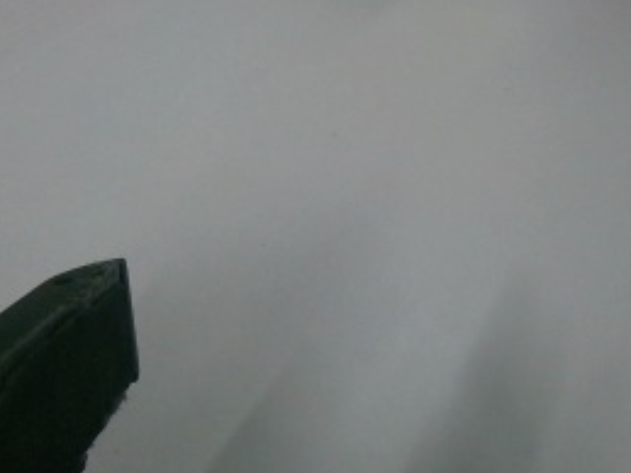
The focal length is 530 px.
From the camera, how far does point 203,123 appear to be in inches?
7.40

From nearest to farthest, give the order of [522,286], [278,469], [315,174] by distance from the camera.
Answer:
[278,469], [522,286], [315,174]

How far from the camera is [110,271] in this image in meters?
0.085

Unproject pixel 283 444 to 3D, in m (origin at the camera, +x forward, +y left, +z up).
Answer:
(0.127, 0.007, -0.050)

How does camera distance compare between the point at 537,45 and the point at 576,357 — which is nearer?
the point at 576,357

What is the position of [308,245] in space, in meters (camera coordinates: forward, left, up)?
(0.160, 0.002, -0.003)

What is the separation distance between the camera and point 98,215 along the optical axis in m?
0.164

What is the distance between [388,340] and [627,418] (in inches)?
2.55

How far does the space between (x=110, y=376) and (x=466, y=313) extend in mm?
98

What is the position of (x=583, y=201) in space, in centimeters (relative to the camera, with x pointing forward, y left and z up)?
(17.2, -9.0, 1.2)

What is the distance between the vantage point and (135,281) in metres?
0.151

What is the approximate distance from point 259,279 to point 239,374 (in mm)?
28

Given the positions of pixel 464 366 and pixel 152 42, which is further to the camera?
pixel 152 42

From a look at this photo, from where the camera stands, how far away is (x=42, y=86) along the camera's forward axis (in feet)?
0.645

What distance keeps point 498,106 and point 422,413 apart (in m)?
0.123

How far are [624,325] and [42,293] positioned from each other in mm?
146

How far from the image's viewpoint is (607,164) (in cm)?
18.2

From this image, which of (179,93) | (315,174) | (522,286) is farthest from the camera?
(179,93)

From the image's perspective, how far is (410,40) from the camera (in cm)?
22.0

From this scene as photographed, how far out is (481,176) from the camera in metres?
0.177

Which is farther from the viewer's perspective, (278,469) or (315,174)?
(315,174)

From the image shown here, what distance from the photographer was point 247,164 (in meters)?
0.177
